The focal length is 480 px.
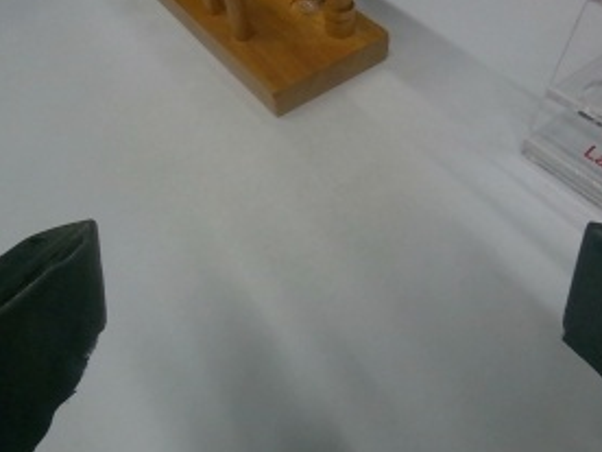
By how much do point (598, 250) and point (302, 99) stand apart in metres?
0.162

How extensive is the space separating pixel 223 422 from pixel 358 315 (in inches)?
2.17

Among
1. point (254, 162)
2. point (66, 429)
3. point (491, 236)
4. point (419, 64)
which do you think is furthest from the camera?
point (419, 64)

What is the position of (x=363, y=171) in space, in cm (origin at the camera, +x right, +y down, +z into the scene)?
(2.6, -2.3, 19.7)

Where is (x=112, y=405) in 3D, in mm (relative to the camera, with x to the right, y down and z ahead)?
(-60, 57, 151)

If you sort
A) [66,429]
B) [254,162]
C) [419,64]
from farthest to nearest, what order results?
[419,64] → [254,162] → [66,429]

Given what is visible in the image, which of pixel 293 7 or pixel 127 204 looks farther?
pixel 293 7

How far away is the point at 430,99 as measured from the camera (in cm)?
21.9

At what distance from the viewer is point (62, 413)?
15.0 centimetres

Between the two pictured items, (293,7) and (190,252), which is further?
(293,7)

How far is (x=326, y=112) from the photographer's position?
8.60 inches

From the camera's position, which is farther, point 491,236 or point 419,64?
point 419,64

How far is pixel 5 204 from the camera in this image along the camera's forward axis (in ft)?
0.657

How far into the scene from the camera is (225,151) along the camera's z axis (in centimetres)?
20.9

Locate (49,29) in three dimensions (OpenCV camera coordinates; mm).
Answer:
(-151, -118, 274)

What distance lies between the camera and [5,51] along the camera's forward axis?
26.4 cm

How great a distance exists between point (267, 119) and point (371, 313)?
0.105 metres

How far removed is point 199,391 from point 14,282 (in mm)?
97

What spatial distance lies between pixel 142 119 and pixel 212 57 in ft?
0.173

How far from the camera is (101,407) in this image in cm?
15.1

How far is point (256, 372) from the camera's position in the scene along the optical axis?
154 millimetres

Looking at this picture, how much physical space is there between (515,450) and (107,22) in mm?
287

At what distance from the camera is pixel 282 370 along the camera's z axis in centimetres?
15.4
